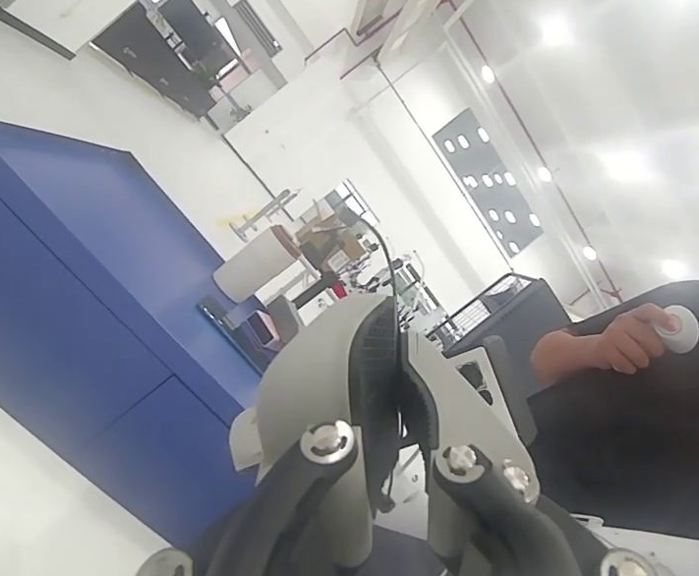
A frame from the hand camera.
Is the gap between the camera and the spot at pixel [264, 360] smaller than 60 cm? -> No
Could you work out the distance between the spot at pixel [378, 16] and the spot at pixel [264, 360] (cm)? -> ~749 cm
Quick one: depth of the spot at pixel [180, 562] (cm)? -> ~7 cm
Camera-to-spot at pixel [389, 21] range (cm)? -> ~719 cm
